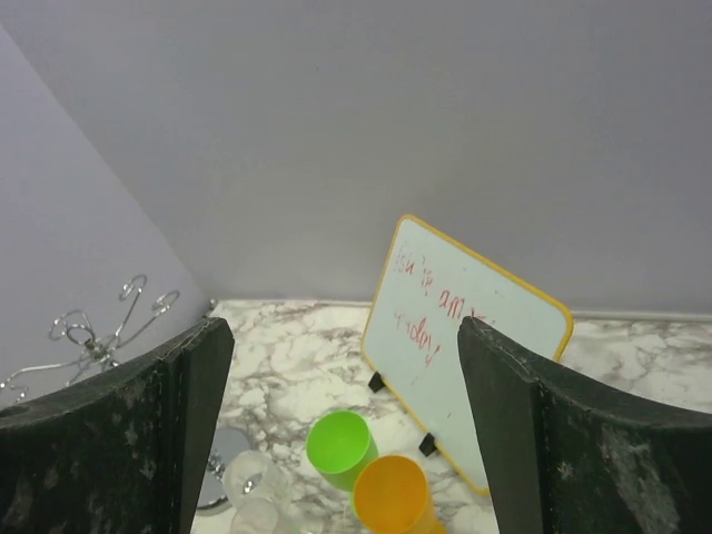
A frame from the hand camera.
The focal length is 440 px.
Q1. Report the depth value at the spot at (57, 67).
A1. 78.2 cm.

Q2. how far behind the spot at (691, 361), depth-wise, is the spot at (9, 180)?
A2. Roughly 12.0 cm farther from the camera.

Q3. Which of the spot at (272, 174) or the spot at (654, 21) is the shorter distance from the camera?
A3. Looks like the spot at (654, 21).

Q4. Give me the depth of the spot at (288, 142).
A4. Maybe 72.9 cm.

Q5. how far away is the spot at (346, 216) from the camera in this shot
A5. Looks like 80.4 cm.

